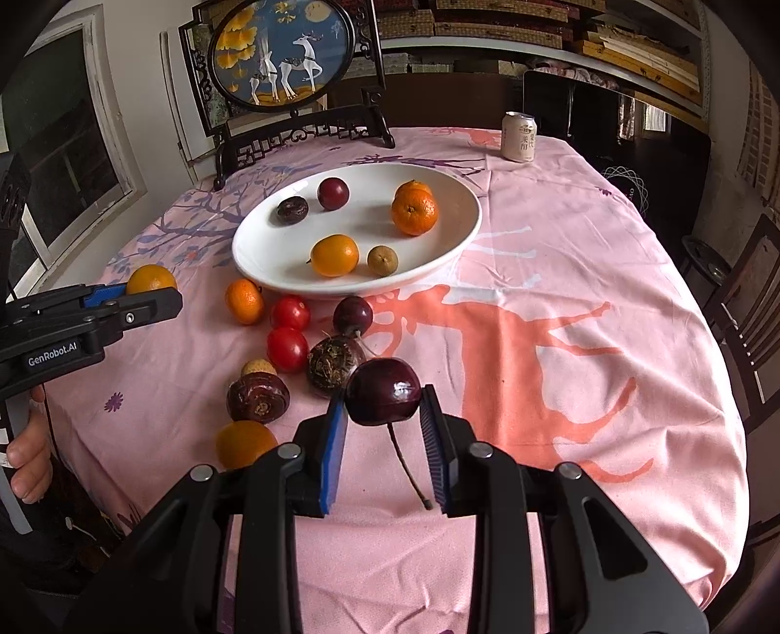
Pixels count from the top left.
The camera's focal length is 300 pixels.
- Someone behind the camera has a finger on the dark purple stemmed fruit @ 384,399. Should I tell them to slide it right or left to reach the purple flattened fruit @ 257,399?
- Left.
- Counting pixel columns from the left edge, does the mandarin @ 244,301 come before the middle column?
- Yes.
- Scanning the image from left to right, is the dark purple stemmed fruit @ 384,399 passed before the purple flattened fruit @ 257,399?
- No.
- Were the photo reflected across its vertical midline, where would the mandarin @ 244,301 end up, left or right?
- Right.
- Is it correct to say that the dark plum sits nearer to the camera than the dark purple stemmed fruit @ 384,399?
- No.
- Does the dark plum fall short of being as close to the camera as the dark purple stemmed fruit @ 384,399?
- Yes.
